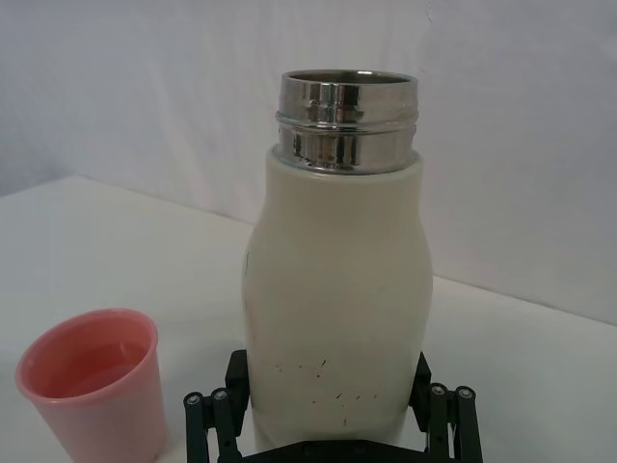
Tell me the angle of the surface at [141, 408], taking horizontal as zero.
84°
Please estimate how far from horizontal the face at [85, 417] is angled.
83°
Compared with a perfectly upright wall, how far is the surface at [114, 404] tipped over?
7°
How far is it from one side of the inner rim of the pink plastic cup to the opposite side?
6.2cm
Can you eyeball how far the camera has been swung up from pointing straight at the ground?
62°
